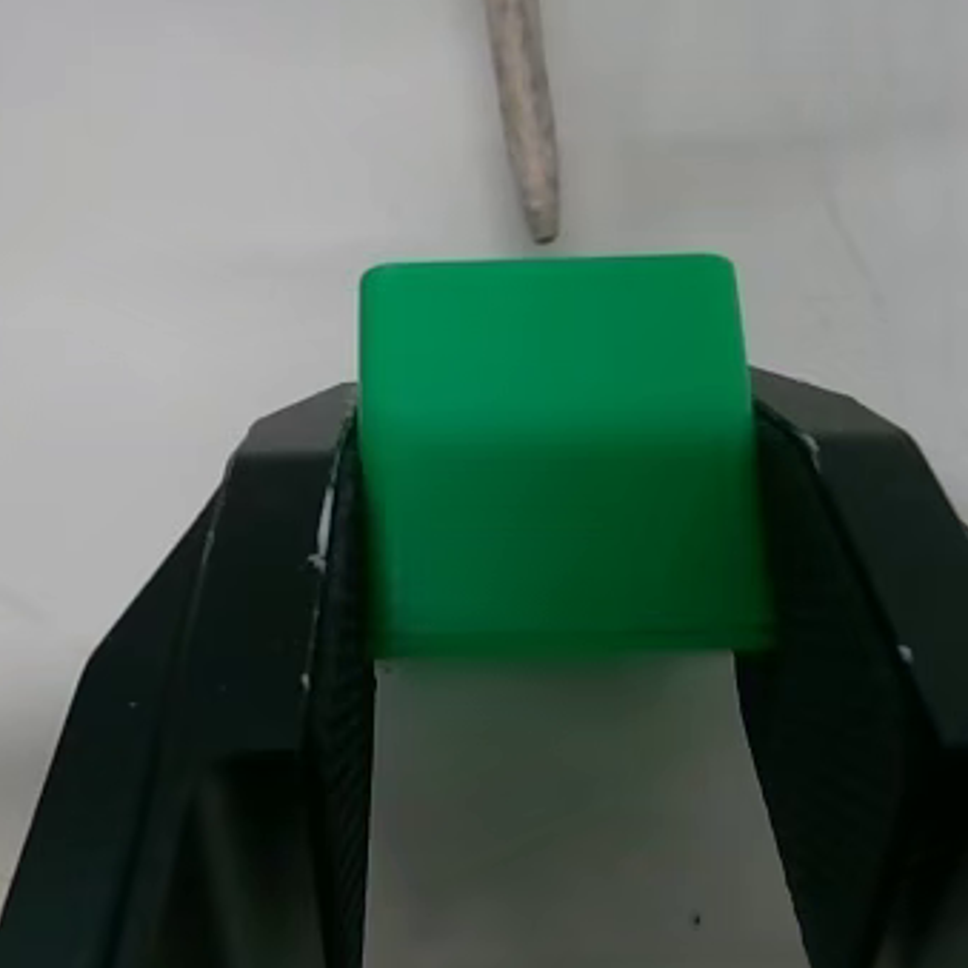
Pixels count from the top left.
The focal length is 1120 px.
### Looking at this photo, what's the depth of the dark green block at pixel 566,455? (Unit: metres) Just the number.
0.078

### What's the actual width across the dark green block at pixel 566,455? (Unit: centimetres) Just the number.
2.7

